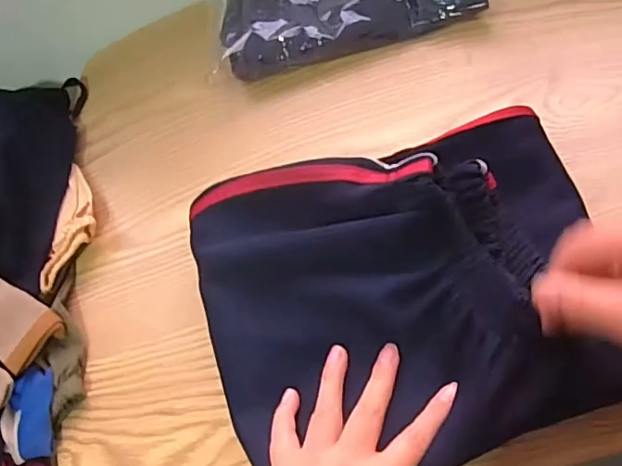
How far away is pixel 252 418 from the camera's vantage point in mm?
360

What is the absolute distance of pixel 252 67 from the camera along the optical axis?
515mm

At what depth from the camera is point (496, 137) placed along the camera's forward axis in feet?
1.286

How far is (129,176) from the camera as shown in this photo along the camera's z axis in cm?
54.3

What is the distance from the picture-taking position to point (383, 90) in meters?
0.491

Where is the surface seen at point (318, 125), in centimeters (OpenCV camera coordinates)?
(0.4, -9.4, 49.5)

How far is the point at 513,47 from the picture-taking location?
0.481 meters

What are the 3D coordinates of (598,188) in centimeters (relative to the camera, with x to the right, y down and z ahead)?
(21.2, -4.2, 39.3)

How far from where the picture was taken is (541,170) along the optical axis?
1.239 feet

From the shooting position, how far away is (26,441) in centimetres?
41.8

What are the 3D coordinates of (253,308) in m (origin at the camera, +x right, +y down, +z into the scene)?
(-0.038, 0.049, 0.373)

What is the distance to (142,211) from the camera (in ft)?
1.683
